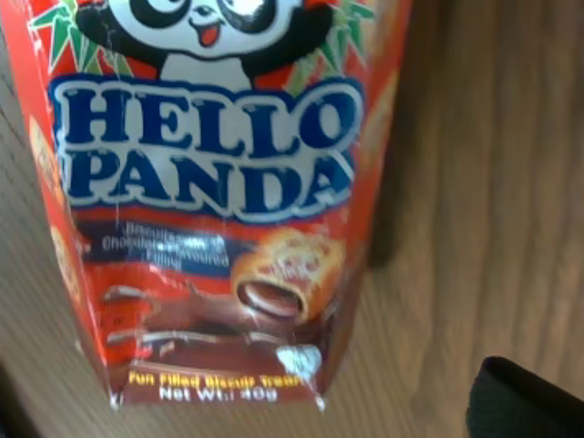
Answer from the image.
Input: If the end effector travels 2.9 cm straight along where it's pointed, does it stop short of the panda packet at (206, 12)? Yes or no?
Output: No
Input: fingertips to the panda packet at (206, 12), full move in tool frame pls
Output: Left by 0.1 cm / up by 6.1 cm / forward by 1.6 cm
